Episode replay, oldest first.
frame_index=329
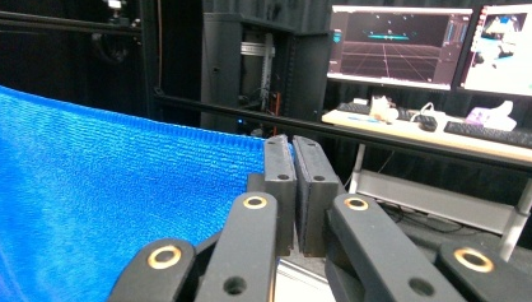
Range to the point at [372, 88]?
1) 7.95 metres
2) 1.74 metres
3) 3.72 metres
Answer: 2) 1.74 metres
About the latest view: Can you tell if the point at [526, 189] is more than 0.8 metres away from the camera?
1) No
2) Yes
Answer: 2) Yes
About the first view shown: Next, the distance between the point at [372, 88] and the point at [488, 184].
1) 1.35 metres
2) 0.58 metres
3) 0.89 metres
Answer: 3) 0.89 metres
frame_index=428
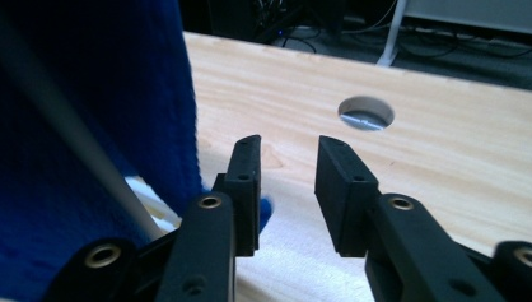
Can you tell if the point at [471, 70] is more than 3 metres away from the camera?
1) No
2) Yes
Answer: 1) No
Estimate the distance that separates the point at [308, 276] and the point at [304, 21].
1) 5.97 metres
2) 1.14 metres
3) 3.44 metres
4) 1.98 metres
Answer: 4) 1.98 metres
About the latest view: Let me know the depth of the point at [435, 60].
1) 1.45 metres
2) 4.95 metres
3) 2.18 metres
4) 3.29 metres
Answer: 1) 1.45 metres
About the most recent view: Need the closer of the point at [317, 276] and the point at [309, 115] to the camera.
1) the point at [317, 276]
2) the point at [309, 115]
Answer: 1) the point at [317, 276]
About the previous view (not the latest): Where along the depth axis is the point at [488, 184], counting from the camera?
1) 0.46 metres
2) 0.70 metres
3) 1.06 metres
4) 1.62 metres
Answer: 4) 1.62 metres
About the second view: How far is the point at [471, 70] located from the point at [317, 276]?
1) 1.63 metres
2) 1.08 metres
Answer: 1) 1.63 metres
